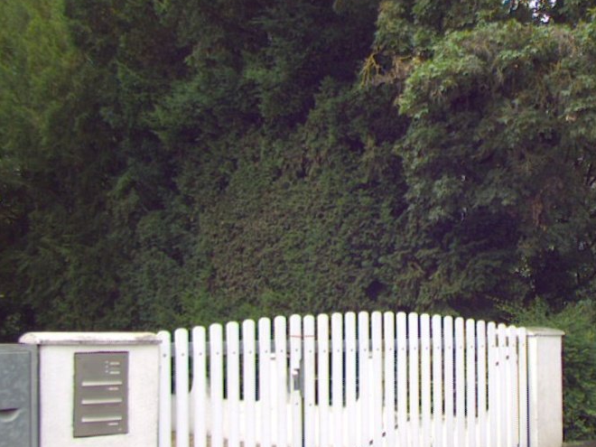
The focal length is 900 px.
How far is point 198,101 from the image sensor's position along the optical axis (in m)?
12.9

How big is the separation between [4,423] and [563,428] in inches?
203

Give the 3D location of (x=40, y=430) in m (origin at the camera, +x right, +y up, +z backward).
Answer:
(-1.59, -1.23, -5.58)

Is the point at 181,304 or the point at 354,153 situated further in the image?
the point at 181,304

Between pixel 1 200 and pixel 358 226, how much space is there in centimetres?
1285

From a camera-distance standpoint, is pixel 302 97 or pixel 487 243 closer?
pixel 487 243

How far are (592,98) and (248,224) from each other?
599 centimetres

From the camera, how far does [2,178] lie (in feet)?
60.5

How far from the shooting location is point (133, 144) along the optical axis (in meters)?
16.2

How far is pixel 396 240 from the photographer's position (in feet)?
35.0

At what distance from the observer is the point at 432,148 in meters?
9.47

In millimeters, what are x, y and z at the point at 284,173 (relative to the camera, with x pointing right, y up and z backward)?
(-160, 614, -11887)

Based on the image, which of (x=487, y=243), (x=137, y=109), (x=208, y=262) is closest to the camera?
(x=487, y=243)

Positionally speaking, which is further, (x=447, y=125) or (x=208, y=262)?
(x=208, y=262)

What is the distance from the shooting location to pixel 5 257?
62.7 ft

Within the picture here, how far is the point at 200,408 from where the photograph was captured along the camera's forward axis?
622 cm

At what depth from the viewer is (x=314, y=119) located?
37.6 ft

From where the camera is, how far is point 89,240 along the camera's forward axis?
58.4 ft

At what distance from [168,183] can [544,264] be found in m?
6.45

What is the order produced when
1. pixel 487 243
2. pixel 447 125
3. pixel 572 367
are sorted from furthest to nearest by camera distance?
1. pixel 487 243
2. pixel 447 125
3. pixel 572 367

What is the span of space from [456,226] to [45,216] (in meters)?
10.8

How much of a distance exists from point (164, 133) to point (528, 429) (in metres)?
7.95

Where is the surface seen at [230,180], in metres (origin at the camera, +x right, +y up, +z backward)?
(-0.95, 0.59, -12.98)
